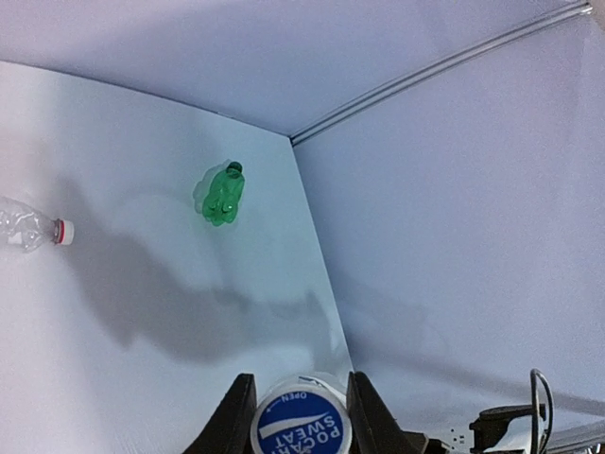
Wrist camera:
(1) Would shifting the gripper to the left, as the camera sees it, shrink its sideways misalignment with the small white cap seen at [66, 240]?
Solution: yes
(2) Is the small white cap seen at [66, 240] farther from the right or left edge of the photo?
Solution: right
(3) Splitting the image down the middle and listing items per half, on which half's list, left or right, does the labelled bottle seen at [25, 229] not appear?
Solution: right
